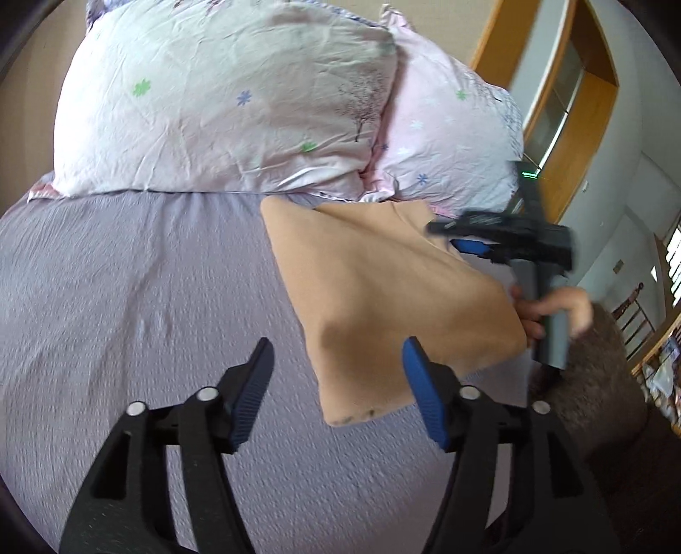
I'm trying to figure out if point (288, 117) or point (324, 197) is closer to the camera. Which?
point (288, 117)
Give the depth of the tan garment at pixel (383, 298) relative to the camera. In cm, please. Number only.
18.6
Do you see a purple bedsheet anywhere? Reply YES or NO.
YES.
